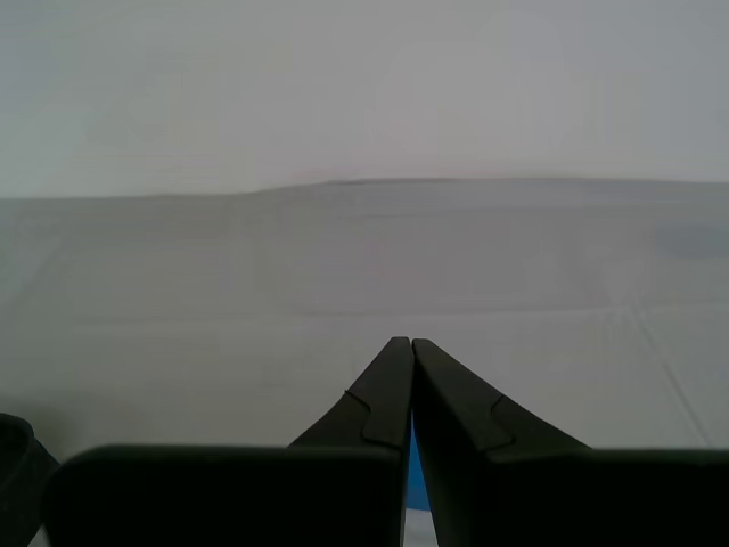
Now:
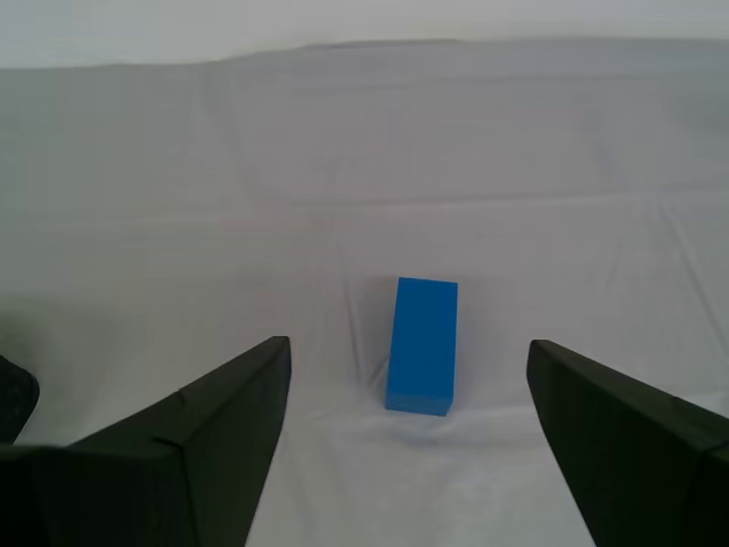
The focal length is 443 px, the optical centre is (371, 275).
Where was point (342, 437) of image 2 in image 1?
hidden
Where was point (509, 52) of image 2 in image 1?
[495, 172]
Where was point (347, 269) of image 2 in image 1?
[355, 353]
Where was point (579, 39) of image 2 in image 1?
[553, 162]
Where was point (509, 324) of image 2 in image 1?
hidden
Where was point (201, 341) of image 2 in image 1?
[219, 415]
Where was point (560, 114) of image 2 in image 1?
[541, 222]
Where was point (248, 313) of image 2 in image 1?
[264, 391]
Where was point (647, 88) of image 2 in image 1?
[615, 201]
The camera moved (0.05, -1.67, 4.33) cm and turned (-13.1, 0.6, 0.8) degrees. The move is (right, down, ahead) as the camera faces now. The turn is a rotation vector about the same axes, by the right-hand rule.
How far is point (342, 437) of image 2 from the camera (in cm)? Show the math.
Same point in image 1: hidden, so can't triangulate
Estimated depth ≈ 27.6 cm
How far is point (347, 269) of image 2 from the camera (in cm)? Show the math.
Same point in image 1: (355, 353)
Lens distortion: small
Corrected for the turn = (355, 353) rotated by (13.1, -0.6, -0.8) degrees = (351, 251)
Shift in y = 251 - 269 = -18 px
Pixels from centre = 251 - 275 = -24 px
Depth = (focal length * move down - pixels from centre * move ahead) / shift = (443 * (-1.67) - (-24) * 4.33) / (-18) = (-739.81 - (-103.92)) / (-18) = -635.89 / (-18) = 35.3 cm
